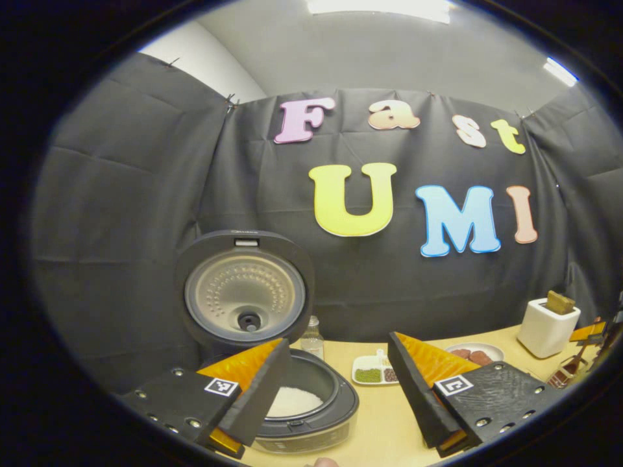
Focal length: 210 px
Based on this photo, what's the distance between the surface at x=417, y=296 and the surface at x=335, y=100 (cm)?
Roughly 118.1 cm in a straight line.
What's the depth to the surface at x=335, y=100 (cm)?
I'd estimate 92.2 cm.
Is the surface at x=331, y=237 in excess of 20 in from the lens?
Yes
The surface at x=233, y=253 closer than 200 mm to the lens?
No
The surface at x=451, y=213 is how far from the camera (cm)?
67.7 cm or so.
